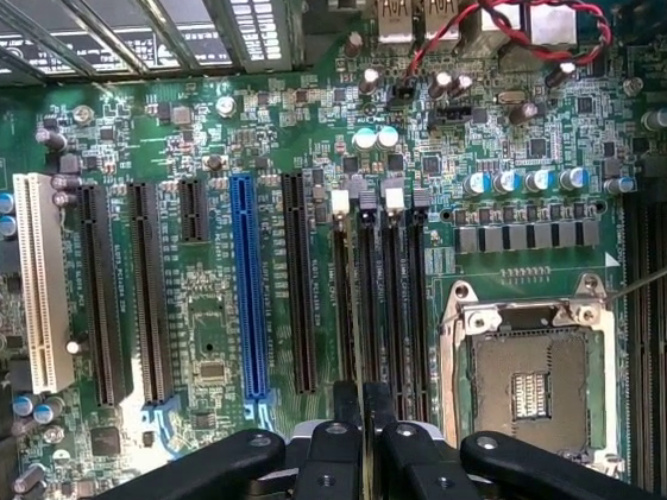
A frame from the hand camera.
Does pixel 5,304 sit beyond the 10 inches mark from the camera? no
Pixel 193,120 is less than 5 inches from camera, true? no
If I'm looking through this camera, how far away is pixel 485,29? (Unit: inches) about 6.8 inches
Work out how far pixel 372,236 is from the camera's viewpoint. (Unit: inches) about 7.6 inches
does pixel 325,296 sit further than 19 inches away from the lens no
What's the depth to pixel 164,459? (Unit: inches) about 7.7 inches
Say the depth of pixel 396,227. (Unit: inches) about 7.6 inches
